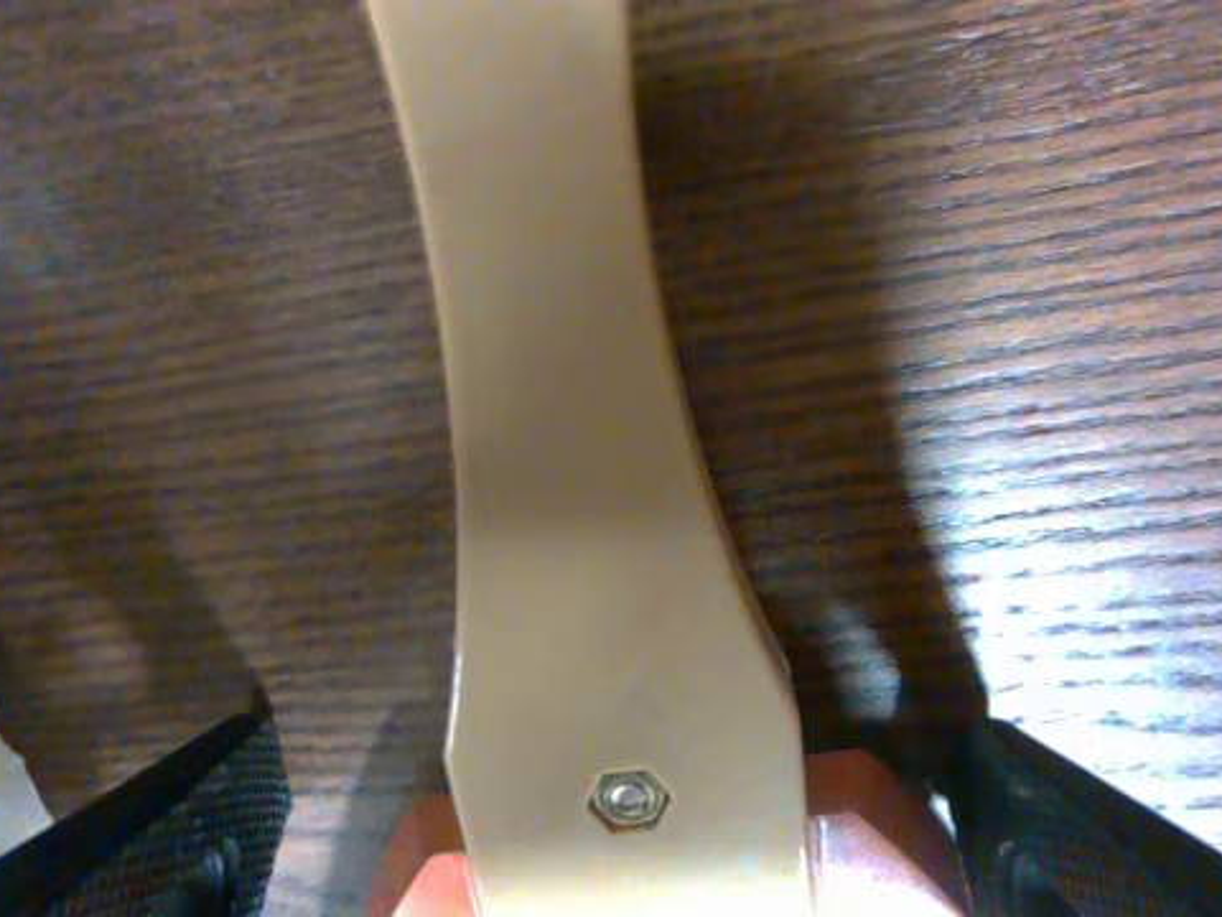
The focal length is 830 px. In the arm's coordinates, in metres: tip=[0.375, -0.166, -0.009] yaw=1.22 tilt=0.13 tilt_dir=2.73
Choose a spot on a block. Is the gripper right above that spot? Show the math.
Block: at (871, 854)
Spot straight below the gripper: (607, 758)
Error right in the picture ≈ 0.025 m
Error up in the picture ≈ 0.001 m
Picture right, in the arm's axes = (cos(yaw), sin(yaw)) = (cos(1.22), sin(1.22)) = (0.344, 0.939)
Picture up, in the arm's axes = (-sin(yaw), cos(yaw)) = (-0.939, 0.344)
Move = error right × picture right + error up × picture up = 0.025 × (0.344, 0.939) + 0.001 × (-0.939, 0.344) = (0.008, 0.024) m
Target = tip + move = (0.375, -0.166) + (0.008, 0.024) = (0.383, -0.142) m
Length of the move = √(0.008² + 0.024²) = 0.025 m
Lined up (within 0.02 m)? 0.025 ≥ 0.02, so no
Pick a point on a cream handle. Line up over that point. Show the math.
Cream handle: at (540, 383)
Spot straight below the gripper: (607, 758)
Error right in the picture ≈ -0.005 m
Error up in the picture ≈ 0.047 m
Picture right, in the arm's axes = (cos(yaw), sin(yaw)) = (cos(1.22), sin(1.22)) = (0.344, 0.939)
Picture up, in the arm's axes = (-sin(yaw), cos(yaw)) = (-0.939, 0.344)
Move = error right × picture right + error up × picture up = -0.005 × (0.344, 0.939) + 0.047 × (-0.939, 0.344) = (-0.046, 0.011) m
Target = tip + move = (0.375, -0.166) + (-0.046, 0.011) = (0.329, -0.155) m
Length of the move = √((-0.046)² + 0.011²) = 0.047 m
Lined up before the move (within 0.02 m)? 0.047 ≥ 0.02, so no
